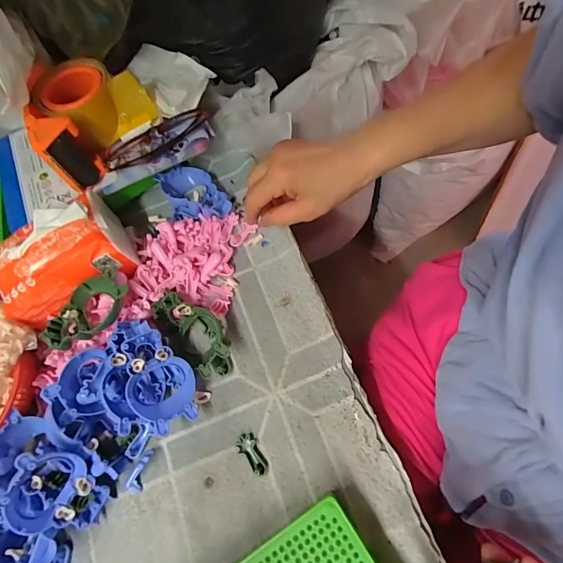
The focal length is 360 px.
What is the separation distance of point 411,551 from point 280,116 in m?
0.47

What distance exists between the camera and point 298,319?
385mm

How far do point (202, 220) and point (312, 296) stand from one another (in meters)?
0.16

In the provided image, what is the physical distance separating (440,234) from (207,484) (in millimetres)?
938

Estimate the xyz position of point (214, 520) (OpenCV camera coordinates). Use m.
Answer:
(-0.060, 0.213, 0.324)

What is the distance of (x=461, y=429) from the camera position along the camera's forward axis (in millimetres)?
325

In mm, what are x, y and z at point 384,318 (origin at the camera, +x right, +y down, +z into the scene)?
(122, 44, 429)

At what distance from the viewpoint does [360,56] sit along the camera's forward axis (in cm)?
53.2

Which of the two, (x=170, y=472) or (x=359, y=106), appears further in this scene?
(x=359, y=106)

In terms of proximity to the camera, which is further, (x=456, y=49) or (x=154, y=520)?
(x=456, y=49)

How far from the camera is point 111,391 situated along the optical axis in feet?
1.17

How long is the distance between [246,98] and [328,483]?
459 millimetres

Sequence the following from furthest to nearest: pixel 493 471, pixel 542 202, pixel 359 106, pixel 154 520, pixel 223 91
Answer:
pixel 359 106, pixel 223 91, pixel 154 520, pixel 493 471, pixel 542 202

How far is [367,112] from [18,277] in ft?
1.71

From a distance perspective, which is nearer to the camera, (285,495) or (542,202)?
(542,202)

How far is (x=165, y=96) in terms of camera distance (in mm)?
428

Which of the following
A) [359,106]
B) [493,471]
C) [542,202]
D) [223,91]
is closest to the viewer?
[542,202]

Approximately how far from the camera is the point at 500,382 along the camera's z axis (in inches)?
11.97

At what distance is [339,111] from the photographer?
559mm

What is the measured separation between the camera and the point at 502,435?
0.30 m

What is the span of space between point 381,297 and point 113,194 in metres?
0.83

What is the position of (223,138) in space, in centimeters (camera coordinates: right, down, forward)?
(-7.5, -18.5, 47.1)

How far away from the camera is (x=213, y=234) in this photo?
0.42 m
